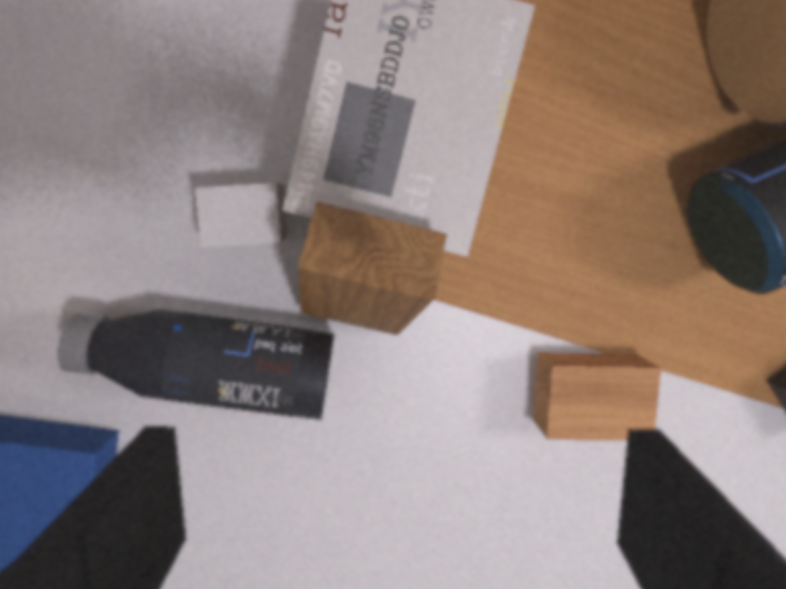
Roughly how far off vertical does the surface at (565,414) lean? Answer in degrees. Around 90 deg
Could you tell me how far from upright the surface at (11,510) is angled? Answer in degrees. Around 90 deg
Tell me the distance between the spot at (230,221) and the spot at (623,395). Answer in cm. Around 22.2 cm
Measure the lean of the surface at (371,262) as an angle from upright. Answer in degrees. Around 66 deg
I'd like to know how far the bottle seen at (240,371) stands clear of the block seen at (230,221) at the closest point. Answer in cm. Around 3.6 cm
